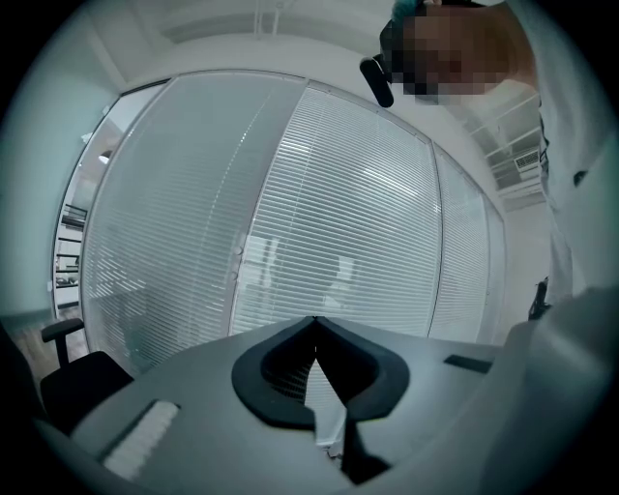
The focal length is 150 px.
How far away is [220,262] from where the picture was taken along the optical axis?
502mm

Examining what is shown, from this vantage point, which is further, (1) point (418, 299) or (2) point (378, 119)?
(2) point (378, 119)

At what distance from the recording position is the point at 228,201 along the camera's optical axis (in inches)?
20.99

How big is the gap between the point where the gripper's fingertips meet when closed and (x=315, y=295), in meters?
0.484

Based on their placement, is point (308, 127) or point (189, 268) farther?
point (308, 127)

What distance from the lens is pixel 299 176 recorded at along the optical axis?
613mm

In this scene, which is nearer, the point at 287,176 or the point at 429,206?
the point at 287,176

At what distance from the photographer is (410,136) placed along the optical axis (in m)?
0.838

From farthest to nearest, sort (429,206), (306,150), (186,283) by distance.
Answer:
(429,206), (306,150), (186,283)

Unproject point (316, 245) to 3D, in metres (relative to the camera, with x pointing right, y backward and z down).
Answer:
(0.021, -0.594, -0.003)

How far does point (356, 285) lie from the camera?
0.610 meters

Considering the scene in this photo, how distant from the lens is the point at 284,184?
59.5 centimetres

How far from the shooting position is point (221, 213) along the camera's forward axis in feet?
1.716

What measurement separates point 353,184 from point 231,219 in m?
0.574

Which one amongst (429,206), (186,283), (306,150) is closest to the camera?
(186,283)

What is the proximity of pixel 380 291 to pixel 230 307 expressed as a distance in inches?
25.46

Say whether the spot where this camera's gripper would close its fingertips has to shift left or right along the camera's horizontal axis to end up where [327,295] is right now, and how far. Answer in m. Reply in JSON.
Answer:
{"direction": "right", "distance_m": 0.057}

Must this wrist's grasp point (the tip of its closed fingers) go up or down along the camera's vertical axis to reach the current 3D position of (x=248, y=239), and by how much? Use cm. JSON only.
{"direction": "up", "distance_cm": 7.9}

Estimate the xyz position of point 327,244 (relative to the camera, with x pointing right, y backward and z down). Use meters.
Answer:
(0.066, -0.604, -0.007)

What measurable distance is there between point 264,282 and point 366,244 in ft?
1.531

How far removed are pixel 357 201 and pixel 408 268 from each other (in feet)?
1.448

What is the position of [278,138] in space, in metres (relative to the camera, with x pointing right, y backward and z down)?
(-0.163, -0.609, -0.523)

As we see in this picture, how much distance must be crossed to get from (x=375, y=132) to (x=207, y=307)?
1301 mm

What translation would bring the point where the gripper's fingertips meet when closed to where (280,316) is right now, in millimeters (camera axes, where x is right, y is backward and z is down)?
(-132, -423, 226)

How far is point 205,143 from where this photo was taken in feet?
1.725

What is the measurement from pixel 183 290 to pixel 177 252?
0.501 feet

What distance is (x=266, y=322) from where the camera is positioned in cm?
51.9
